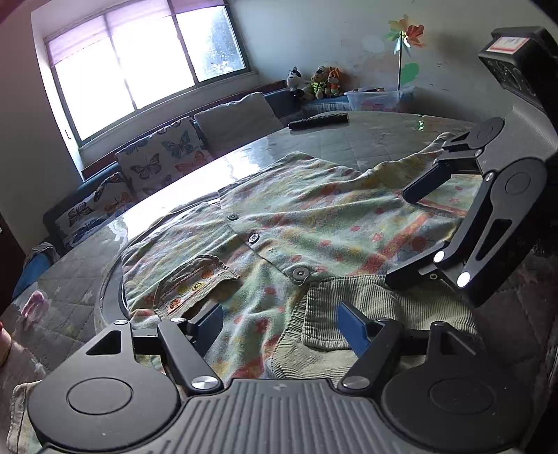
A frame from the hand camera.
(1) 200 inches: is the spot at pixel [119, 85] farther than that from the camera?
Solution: No.
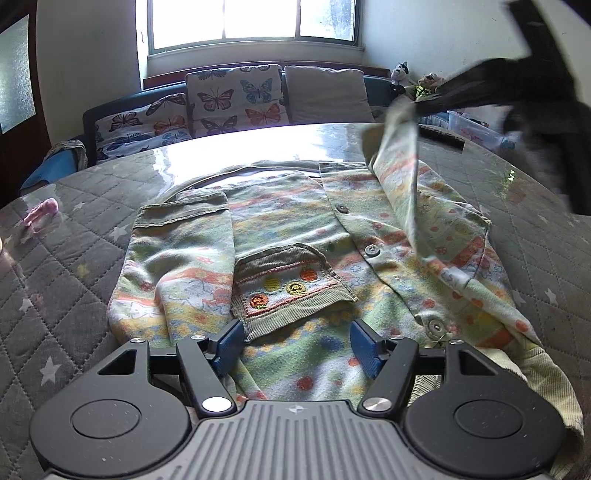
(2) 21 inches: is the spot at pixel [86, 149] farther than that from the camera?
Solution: Yes.
